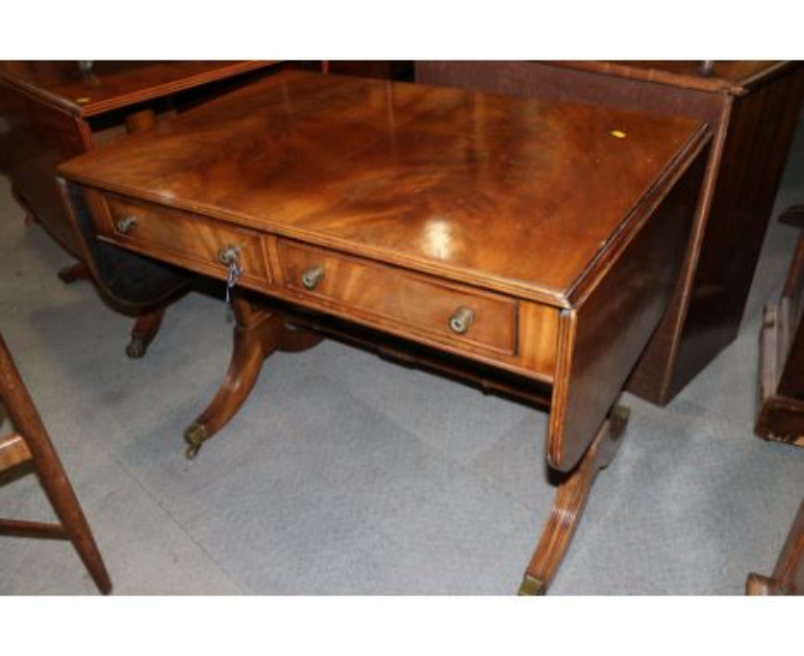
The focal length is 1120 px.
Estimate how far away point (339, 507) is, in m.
2.228
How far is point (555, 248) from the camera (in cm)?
156.6
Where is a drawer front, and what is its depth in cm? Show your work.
Location: (401, 299)
Edges: (279, 261), (516, 334)
Size in pixels = sqrt((516 - 279)^2 + (334 - 261)^2) = 248 px
Actual size: about 37.1 cm
Distance = focal length * actual size / size in pixels = 1120 * 37.1 / 248 = 167.5 cm
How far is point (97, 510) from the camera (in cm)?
226.5
